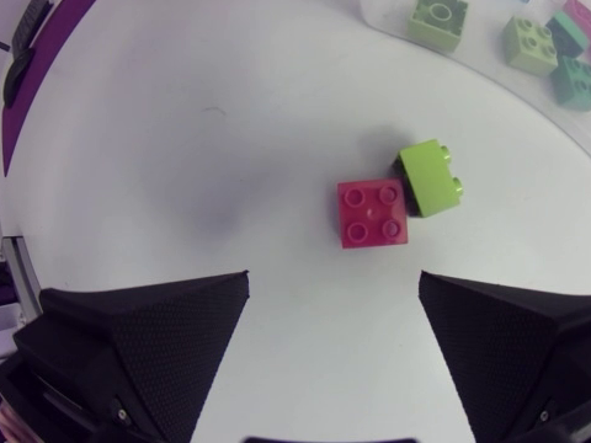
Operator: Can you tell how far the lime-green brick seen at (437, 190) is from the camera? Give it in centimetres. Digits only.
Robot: 11.7
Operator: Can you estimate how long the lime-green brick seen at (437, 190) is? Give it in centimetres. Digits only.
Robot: 3.1
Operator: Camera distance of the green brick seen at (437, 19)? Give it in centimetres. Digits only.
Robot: 12.4
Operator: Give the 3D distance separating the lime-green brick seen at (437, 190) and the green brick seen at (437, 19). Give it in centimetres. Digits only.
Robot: 9.9
